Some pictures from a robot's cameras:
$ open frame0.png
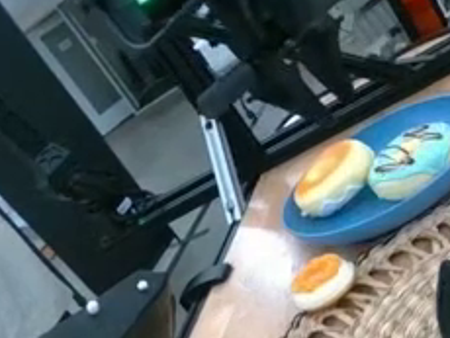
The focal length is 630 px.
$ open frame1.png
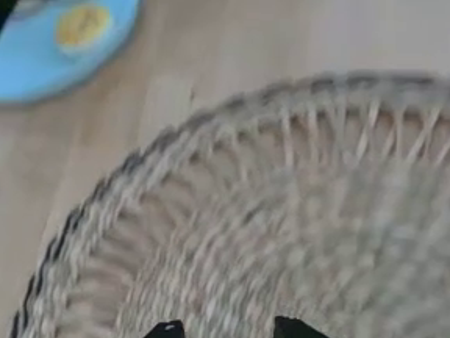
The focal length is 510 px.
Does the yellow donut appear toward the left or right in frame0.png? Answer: right
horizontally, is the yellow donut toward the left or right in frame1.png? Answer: left
